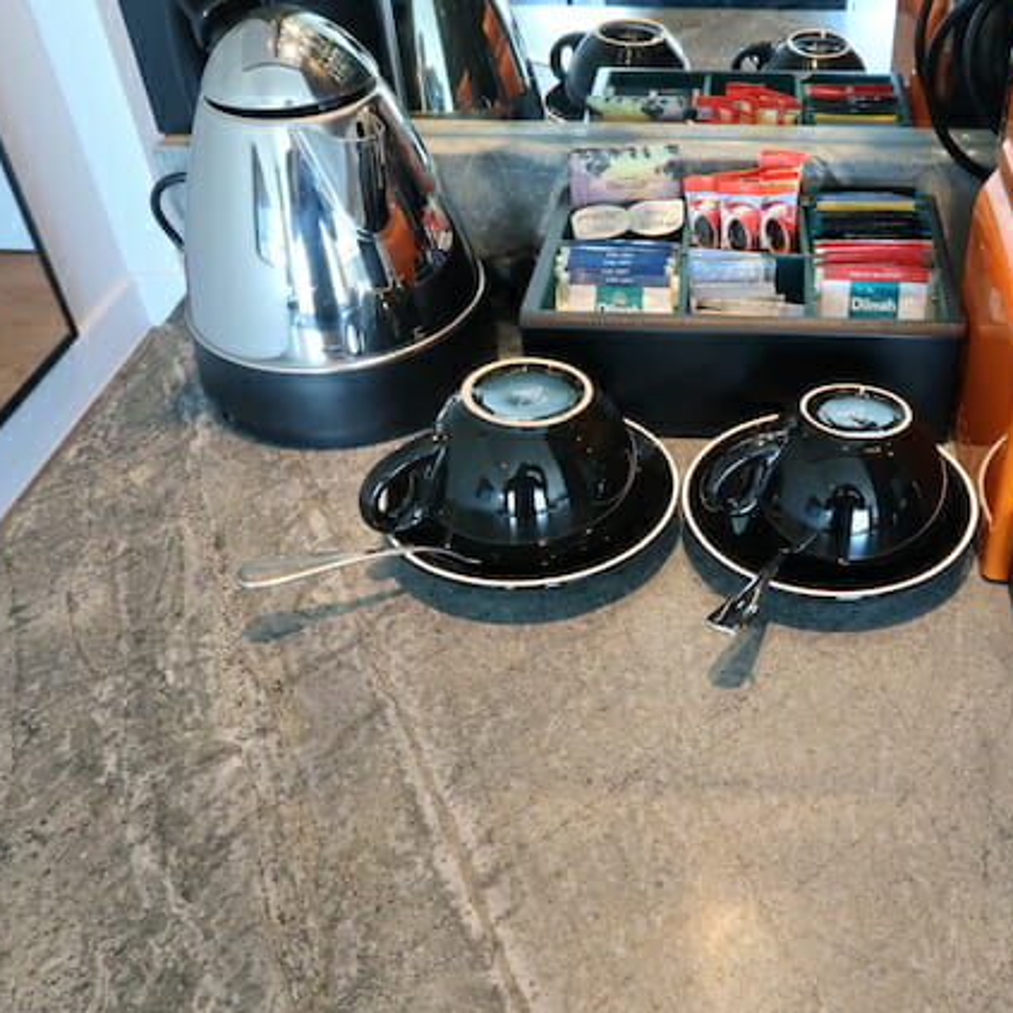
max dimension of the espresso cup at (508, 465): 13.7 cm
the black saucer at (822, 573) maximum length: 14.0 cm
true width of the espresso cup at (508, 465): 9.6 cm
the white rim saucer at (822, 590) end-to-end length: 14.9 cm
